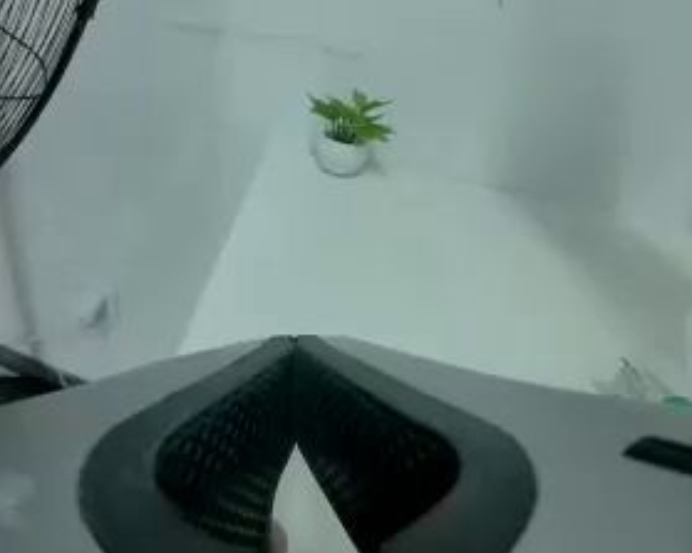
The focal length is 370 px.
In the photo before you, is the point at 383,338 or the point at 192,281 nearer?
the point at 383,338

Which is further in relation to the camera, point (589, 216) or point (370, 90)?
point (589, 216)

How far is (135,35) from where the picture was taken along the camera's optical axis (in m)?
0.364

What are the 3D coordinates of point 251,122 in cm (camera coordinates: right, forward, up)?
(-12.2, 45.1, 19.9)

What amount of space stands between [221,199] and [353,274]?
12.23 inches

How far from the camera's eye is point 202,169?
0.485m

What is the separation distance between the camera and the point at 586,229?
19.39 inches

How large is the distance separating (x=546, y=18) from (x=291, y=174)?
1.309 ft

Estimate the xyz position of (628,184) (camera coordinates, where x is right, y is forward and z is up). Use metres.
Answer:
(0.473, 0.554, 0.120)

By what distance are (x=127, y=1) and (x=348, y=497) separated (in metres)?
0.539

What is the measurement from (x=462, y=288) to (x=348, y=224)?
0.374 feet

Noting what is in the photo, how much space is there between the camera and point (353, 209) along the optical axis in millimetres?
374

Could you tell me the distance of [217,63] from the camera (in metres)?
0.400

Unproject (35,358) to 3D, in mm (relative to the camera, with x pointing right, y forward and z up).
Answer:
(-687, 717, -236)

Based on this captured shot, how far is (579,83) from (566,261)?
0.269m

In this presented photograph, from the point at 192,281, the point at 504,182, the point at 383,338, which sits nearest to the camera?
the point at 383,338

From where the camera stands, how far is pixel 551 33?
0.409 metres

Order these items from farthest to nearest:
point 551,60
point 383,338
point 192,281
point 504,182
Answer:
1. point 192,281
2. point 504,182
3. point 551,60
4. point 383,338

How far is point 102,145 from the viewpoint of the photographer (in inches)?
17.64

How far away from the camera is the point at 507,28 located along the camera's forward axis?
0.402m

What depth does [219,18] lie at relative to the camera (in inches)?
14.42

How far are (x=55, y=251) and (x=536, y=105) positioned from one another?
31.91 inches

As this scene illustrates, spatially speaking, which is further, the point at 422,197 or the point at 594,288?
the point at 422,197
